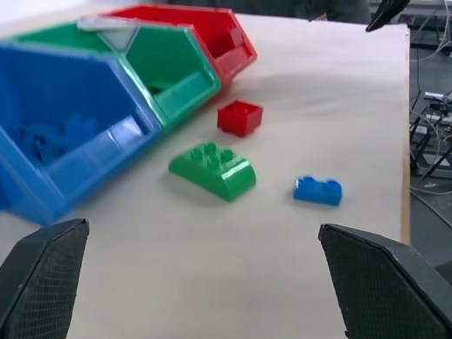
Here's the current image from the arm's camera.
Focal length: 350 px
What's your best estimate of how long the green brick located at [218, 170] is? Answer: I make the green brick located at [218, 170] about 5.7 cm.
camera to the green brick located at [218, 170] distance pls Answer: Its depth is about 24.9 cm.
Hey, how wide's the green brick located at [218, 170]? Answer: I'd estimate 3.3 cm.
How far should the jaws open to grab the small blue block located at [309, 190]? Answer: 1.6 cm wide.
Please, the length of the small blue block located at [309, 190]? Answer: Approximately 3.1 cm.
